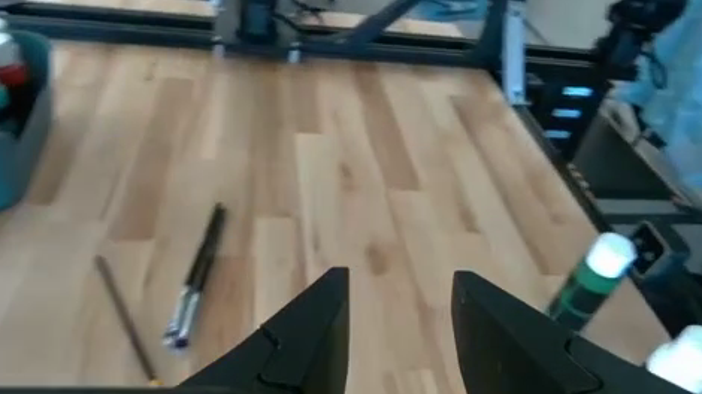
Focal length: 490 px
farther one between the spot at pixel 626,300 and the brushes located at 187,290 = The spot at pixel 626,300.
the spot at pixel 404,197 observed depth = 514 mm.
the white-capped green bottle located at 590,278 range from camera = 358 mm.
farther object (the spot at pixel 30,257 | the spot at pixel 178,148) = The spot at pixel 178,148.
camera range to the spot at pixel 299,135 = 576 mm.
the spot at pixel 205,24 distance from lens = 734 mm.
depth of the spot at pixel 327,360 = 72 mm.
